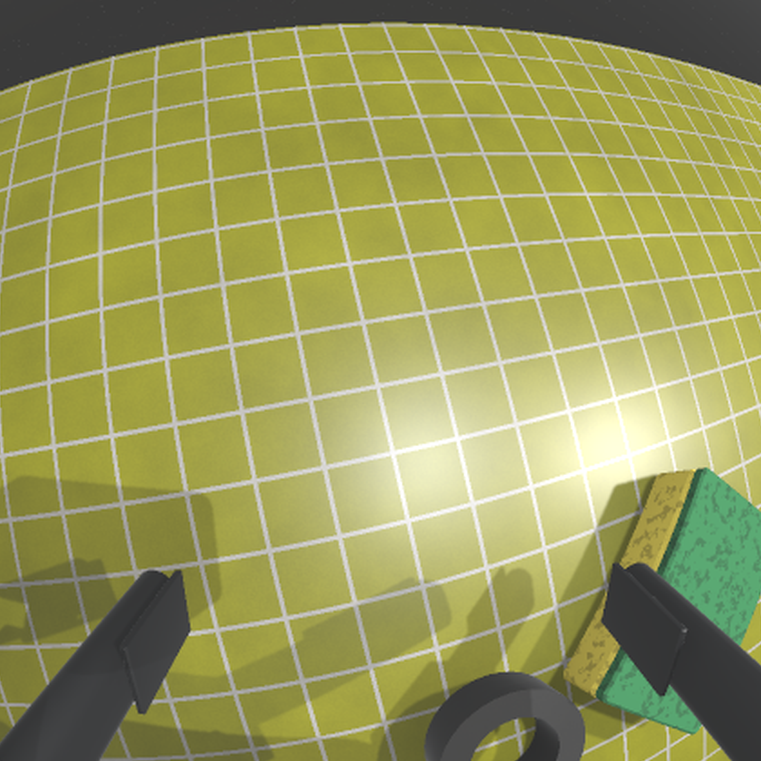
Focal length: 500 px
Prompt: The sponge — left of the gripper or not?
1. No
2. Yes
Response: 1

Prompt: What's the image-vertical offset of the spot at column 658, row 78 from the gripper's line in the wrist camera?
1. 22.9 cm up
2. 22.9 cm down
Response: 1

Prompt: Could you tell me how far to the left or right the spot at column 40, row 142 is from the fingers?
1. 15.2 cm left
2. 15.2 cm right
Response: 1

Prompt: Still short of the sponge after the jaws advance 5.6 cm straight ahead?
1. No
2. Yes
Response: 1

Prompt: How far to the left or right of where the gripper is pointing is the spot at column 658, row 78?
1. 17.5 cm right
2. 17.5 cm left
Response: 1

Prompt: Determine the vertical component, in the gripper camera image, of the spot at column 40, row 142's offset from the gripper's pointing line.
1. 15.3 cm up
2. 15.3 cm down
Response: 1

